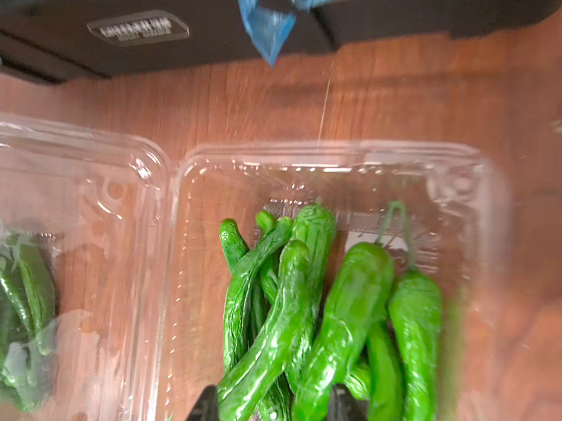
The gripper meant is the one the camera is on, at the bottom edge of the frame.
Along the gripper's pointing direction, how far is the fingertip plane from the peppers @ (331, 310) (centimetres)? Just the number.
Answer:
4.2
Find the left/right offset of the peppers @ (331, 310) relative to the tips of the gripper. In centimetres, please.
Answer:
1.9 to the right
